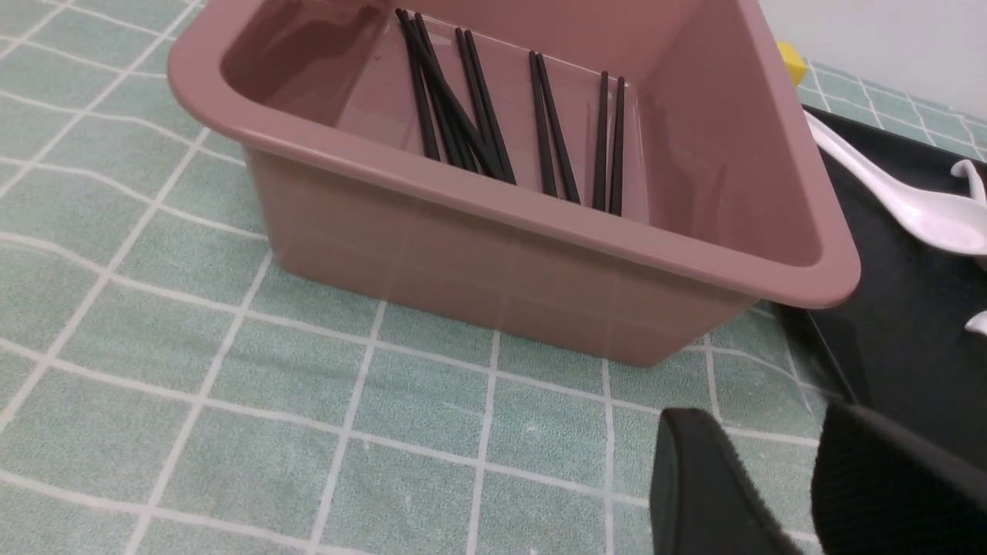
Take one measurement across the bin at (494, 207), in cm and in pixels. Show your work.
Physical size ~ 20.9 cm
Edges: (254, 183), (830, 183)
Size in pixels = 830 - 254 = 576 px
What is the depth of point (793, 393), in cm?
30.9
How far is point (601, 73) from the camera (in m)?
0.467
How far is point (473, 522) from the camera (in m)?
0.226
